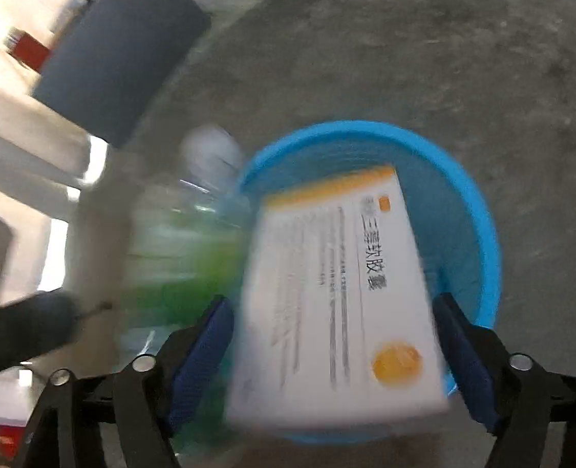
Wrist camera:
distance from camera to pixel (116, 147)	89.9 cm
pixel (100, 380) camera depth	7.3 cm
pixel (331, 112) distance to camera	51.7 cm
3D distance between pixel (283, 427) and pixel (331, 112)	51.8 cm
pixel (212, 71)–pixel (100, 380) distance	85.4 cm
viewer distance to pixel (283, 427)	7.9 cm
